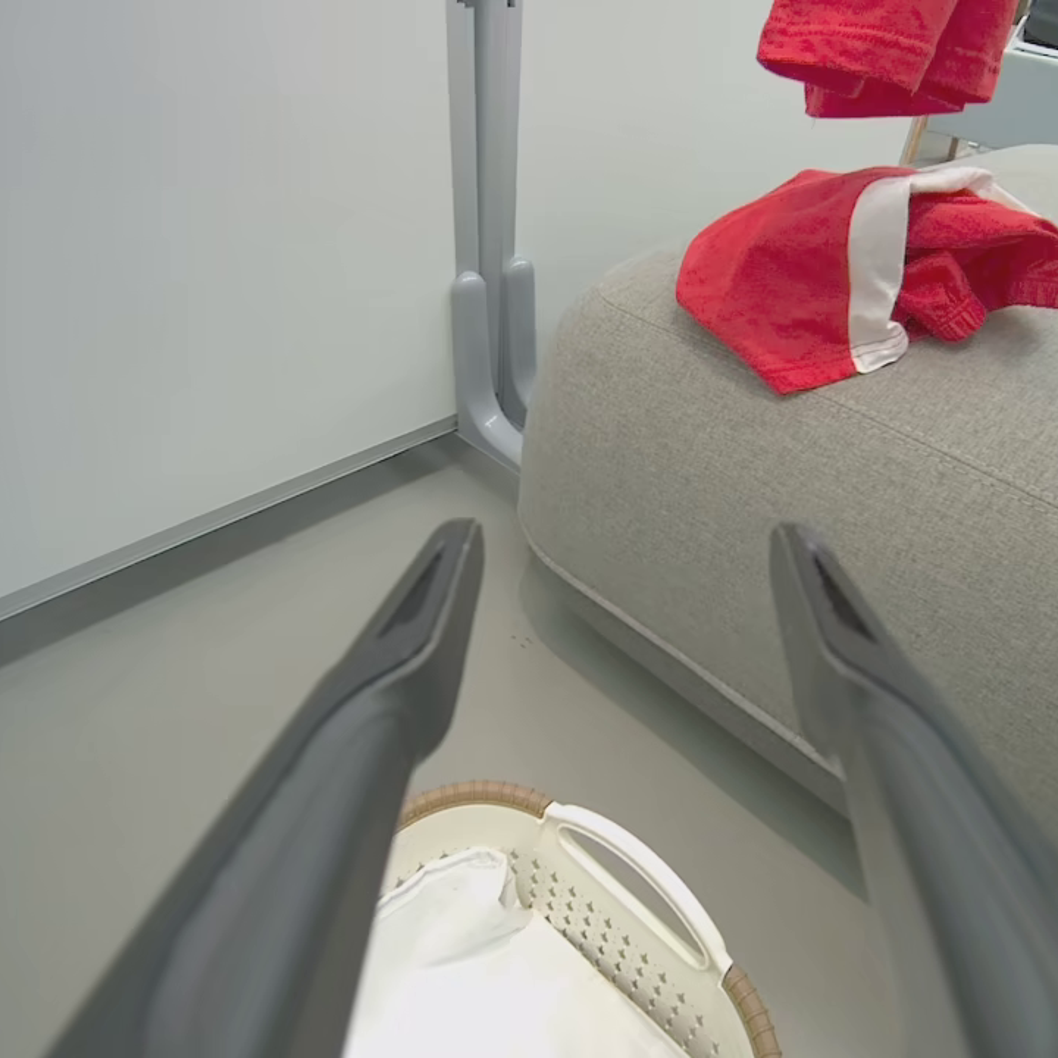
Prompt: The basket at [666, 967] is the target. Which way does the garment at [869, 259] have to move in the image to reach it, right or left?
(A) left
(B) right
Response: (A)

Prompt: The basket at [666, 967] doesn't move. Which direction in the frame, up or down, does the garment at [869, 259] have to travel to reach it?
(A) up
(B) down
Response: (B)

Prompt: Is the garment at [869, 259] narrower than a width of 7.5 cm?
(A) Yes
(B) No
Response: (B)

